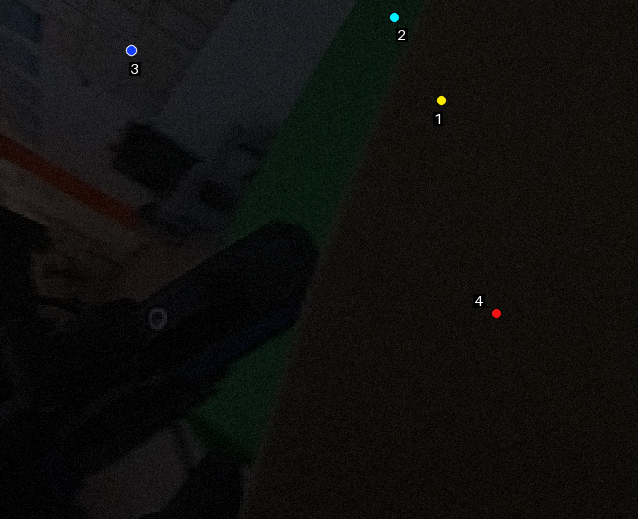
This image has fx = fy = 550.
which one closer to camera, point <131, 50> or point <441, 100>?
point <441, 100>
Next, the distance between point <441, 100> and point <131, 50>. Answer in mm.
3059 mm
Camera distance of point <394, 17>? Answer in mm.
506 mm
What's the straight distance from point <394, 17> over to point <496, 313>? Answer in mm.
478 mm
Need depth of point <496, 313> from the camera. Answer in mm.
101 mm
